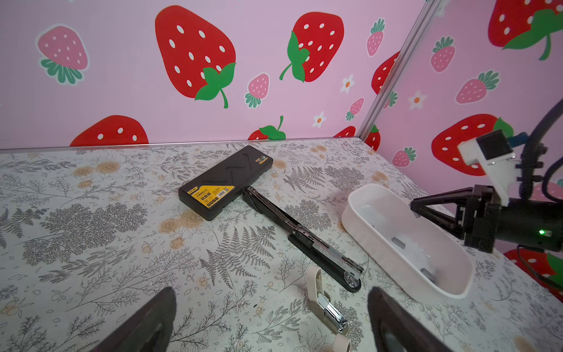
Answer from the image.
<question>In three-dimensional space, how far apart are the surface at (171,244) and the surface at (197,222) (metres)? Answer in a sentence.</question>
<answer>distance from the surface at (171,244) to the surface at (197,222) is roughly 0.058 meters</answer>
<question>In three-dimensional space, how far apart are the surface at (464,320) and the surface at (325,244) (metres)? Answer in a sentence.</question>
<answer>distance from the surface at (464,320) to the surface at (325,244) is roughly 0.291 meters</answer>
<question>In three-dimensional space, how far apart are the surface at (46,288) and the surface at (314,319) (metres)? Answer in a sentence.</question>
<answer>distance from the surface at (46,288) to the surface at (314,319) is roughly 0.374 meters</answer>
